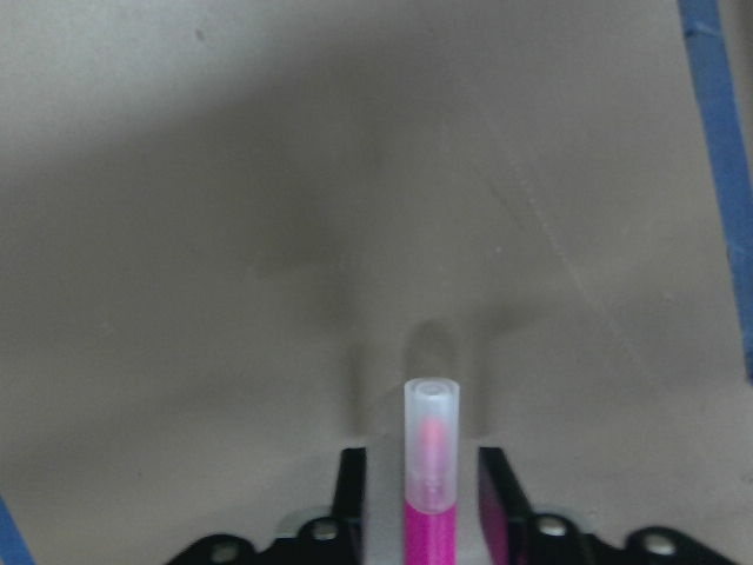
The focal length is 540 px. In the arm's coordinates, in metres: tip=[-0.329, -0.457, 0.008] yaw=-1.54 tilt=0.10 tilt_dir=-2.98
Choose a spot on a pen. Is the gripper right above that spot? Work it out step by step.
Pen: pixel (430, 397)
Where the gripper would land: (421, 479)
Error right in the picture ≈ 0.003 m
Error up in the picture ≈ 0.026 m
Picture right, in the arm's axes = (cos(yaw), sin(yaw)) = (cos(-1.54), sin(-1.54)) = (0.031, -1.000)
Picture up, in the arm's axes = (-sin(yaw), cos(yaw)) = (1.000, 0.031)
Move = error right × picture right + error up × picture up = 0.003 × (0.031, -1.000) + 0.026 × (1.000, 0.031) = (0.026, -0.002) m
Goal = tip + move = (-0.329, -0.457) + (0.026, -0.002) = (-0.303, -0.459) m
Length of the move = √(0.026² + (-0.002)²) = 0.026 m
Lined up (within 0.02 m)? 0.026 ≥ 0.02, so no
